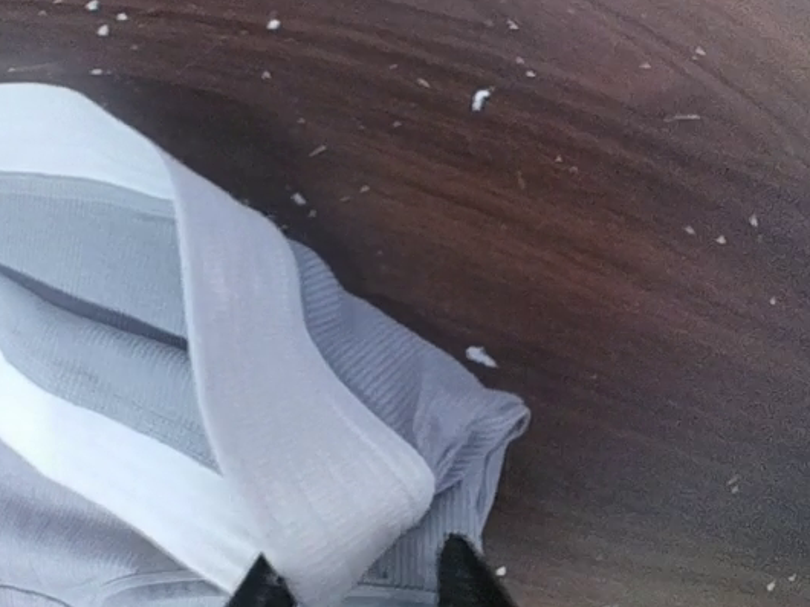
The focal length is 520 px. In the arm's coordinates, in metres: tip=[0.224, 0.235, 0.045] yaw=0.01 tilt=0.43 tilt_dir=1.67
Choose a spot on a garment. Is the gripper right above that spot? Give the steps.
Garment: at (61, 265)
Spot straight below the gripper: (372, 490)
Error right in the image: about -0.085 m
Error up in the image: about 0.062 m
Image right, in the arm's axes = (cos(yaw), sin(yaw)) = (cos(0.01), sin(0.01)) = (1.000, 0.010)
Image up, in the arm's axes = (-sin(yaw), cos(yaw)) = (-0.010, 1.000)
Move = error right * image right + error up * image up = -0.085 * (1.000, 0.010) + 0.062 * (-0.010, 1.000) = (-0.086, 0.061) m
Target = tip + move = (0.224, 0.235) + (-0.086, 0.061) = (0.138, 0.296) m
Length of the move = sqrt((-0.086)^2 + 0.061^2) = 0.105 m
Lined up (within 0.02 m)? 0.105 >= 0.02, so no
